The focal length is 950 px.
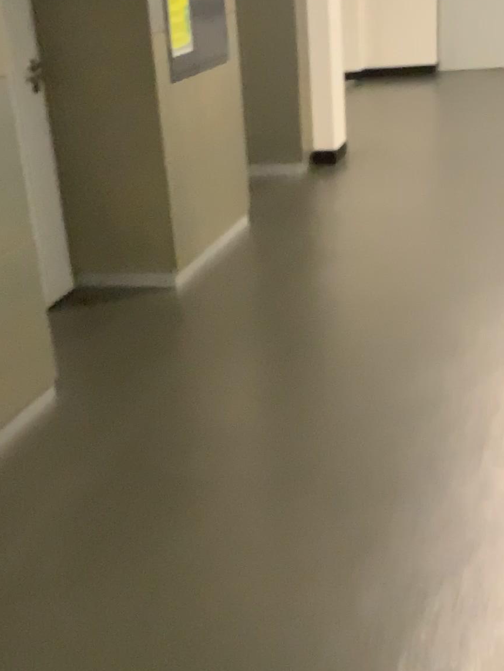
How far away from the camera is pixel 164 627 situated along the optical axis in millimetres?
2106

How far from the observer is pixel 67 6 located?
3.80 metres

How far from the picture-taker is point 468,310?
144 inches

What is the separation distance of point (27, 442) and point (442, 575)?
1357 mm

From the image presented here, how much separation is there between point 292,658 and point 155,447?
1.01m

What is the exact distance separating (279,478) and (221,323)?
3.88 ft

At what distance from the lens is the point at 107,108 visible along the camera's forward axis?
3910 mm

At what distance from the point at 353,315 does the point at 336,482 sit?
3.93ft

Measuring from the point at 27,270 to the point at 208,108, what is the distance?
5.80 ft

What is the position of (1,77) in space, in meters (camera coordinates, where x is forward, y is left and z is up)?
(2.84, 0.77, 0.79)

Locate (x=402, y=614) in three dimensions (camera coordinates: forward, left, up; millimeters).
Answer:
(2102, -323, -602)

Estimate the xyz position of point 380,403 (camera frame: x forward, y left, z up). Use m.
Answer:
(3.02, -0.40, -0.21)

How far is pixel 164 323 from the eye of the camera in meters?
3.80

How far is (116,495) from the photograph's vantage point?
2.63 metres

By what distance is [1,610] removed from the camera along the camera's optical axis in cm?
219

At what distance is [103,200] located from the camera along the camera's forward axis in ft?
13.4

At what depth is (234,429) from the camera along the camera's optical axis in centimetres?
295
